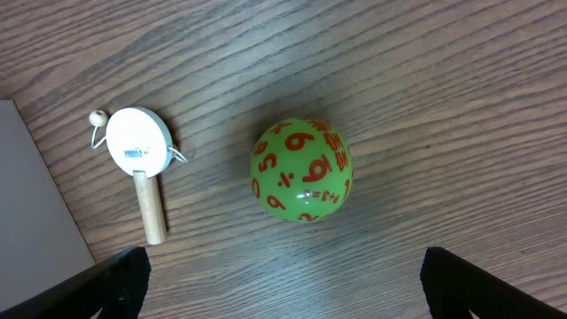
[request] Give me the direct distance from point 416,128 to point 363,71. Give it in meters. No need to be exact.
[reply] about 0.06 meters
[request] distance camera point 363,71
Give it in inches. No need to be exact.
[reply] about 8 inches
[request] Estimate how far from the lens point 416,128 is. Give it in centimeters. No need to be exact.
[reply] about 21 centimeters
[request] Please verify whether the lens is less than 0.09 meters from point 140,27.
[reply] no
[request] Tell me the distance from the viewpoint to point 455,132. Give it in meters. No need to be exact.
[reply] about 0.21 meters
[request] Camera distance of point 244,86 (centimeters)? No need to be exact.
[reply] about 20 centimeters
